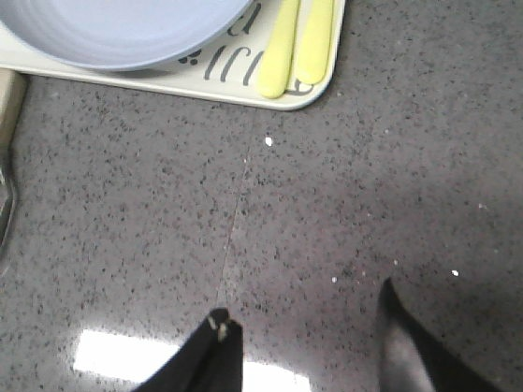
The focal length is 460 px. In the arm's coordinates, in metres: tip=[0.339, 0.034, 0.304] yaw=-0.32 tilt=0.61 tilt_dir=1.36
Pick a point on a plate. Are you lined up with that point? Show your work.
Plate: pixel (100, 35)
Where the gripper would land, going straight down: (330, 333)
Gap right in the picture ≈ -0.164 m
Gap up in the picture ≈ 0.222 m
Picture right, in the arm's axes = (cos(yaw), sin(yaw)) = (cos(-0.32), sin(-0.32)) = (0.949, -0.315)
Picture up, in the arm's axes = (-sin(yaw), cos(yaw)) = (0.315, 0.949)
Move = gap right · picture right + gap up · picture up = -0.164 · (0.949, -0.315) + 0.222 · (0.315, 0.949) = (-0.086, 0.262) m
Target = tip + move = (0.339, 0.034) + (-0.086, 0.262) = (0.253, 0.296) m
Distance to move = √((-0.086)² + 0.262²) = 0.276 m
Lined up (within 0.02 m)? 0.276 ≥ 0.02, so no
